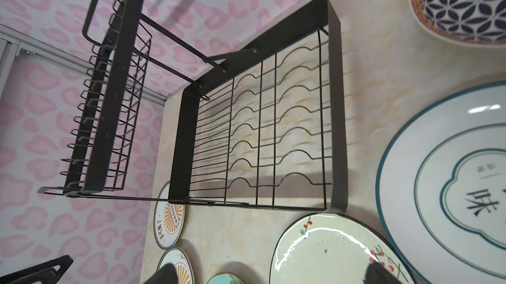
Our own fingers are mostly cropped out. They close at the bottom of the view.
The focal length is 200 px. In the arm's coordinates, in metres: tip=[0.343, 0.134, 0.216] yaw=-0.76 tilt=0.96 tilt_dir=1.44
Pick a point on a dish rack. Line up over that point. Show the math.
Dish rack: pixel (232, 157)
Going straight down, the gripper lands at: (374, 242)
Error right in the picture ≈ -0.274 m
Error up in the picture ≈ 0.146 m
Picture right, in the arm's axes = (cos(yaw), sin(yaw)) = (cos(-0.76), sin(-0.76)) = (0.725, -0.689)
Picture up, in the arm's axes = (-sin(yaw), cos(yaw)) = (0.689, 0.725)
Move = error right × picture right + error up × picture up = -0.274 × (0.725, -0.689) + 0.146 × (0.689, 0.725) = (-0.098, 0.295) m
Goal = tip + move = (0.343, 0.134) + (-0.098, 0.295) = (0.245, 0.429) m
Length of the move = √((-0.098)² + 0.295²) = 0.311 m
Already lined up (within 0.02 m)? 0.311 ≥ 0.02, so no
